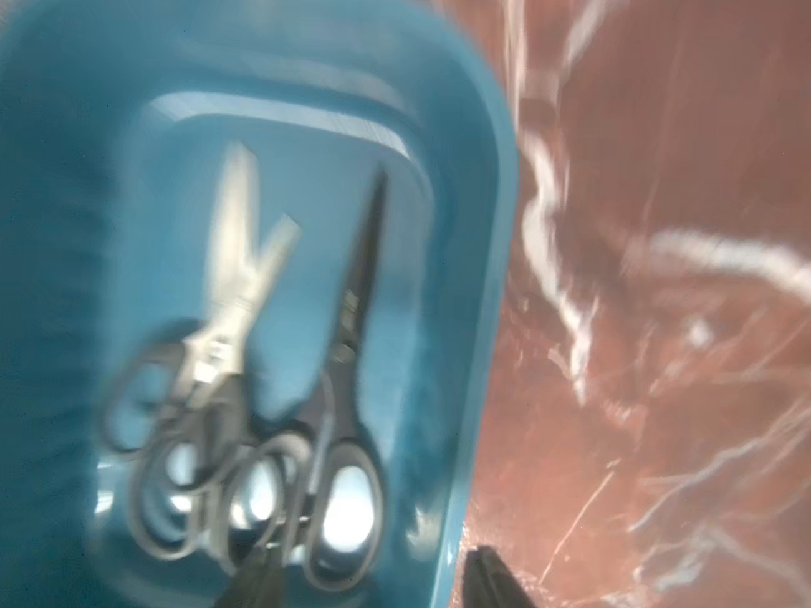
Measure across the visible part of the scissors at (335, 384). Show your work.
True size ~ 15.3 cm
Edge pixels: (288, 558), (385, 203)
Apparent size = sqrt((385 - 288)**2 + (558 - 203)**2) = 368 px
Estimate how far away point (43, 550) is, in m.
0.171
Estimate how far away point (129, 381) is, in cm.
18.7
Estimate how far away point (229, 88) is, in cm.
17.1
